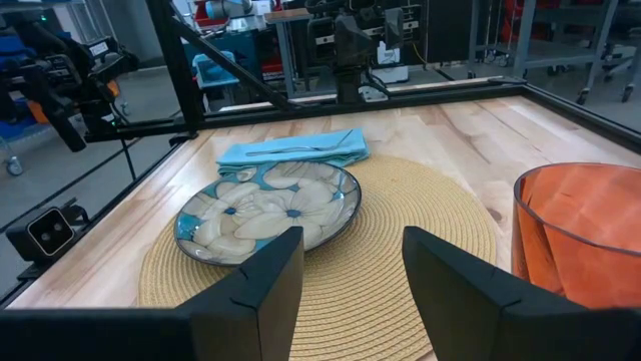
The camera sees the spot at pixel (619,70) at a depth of 309.0 cm.
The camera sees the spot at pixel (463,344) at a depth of 7.0 cm.
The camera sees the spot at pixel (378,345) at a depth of 23.5 cm.
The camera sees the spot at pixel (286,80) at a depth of 311.9 cm.
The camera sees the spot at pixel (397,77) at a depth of 377.6 cm.
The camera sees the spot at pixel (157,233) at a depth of 39.7 cm.
